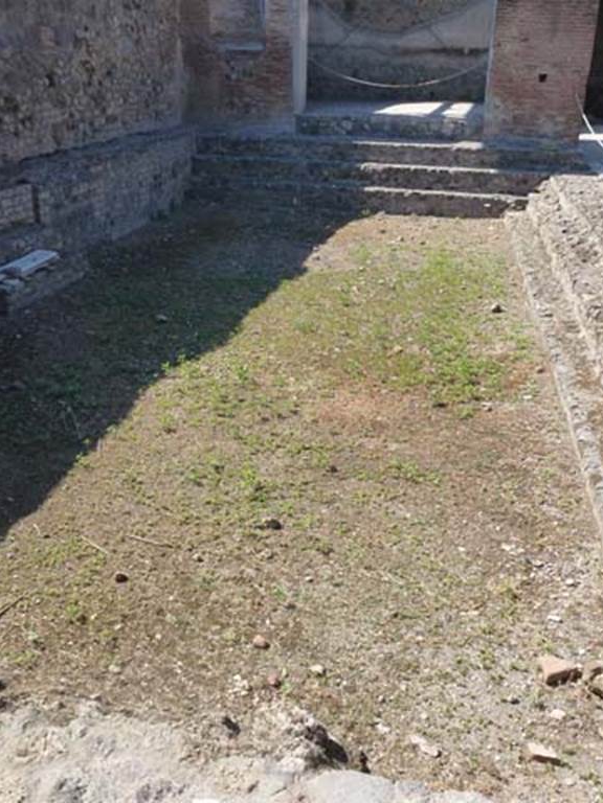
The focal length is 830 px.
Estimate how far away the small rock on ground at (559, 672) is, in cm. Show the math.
Endpoints: (537, 660), (581, 673)
Actual span ~ 19.5 cm
Span in the image = sqrt((581 - 537)**2 + (673 - 660)**2) = 46 px
Distance = focal length * actual span / span in the image = 830 * 19.5 / 46 = 351.8 cm
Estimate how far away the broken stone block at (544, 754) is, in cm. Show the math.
Endpoints: (525, 748), (562, 760)
Actual span ~ 14.5 cm
Span in the image = sqrt((562 - 525)**2 + (760 - 748)**2) = 39 px
Distance = focal length * actual span / span in the image = 830 * 14.5 / 39 = 308.6 cm
